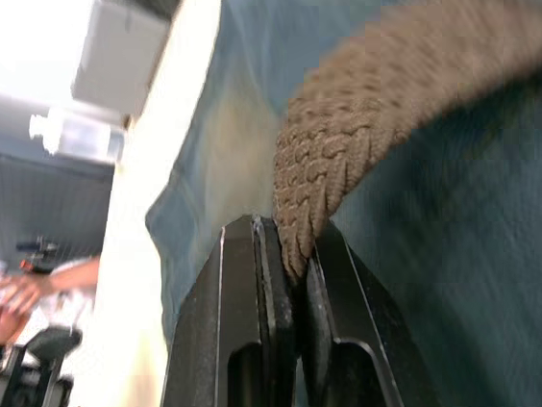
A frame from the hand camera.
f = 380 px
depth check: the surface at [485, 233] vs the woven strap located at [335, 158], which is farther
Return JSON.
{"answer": "surface at [485, 233]"}

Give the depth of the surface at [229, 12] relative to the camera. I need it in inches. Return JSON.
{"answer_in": 12.4}

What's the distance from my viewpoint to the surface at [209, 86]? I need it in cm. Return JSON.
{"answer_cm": 35.8}

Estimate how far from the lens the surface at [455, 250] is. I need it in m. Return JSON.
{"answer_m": 0.103}

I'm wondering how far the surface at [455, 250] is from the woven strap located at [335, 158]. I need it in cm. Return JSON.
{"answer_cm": 5.6}

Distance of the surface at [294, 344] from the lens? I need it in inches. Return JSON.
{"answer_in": 2.4}

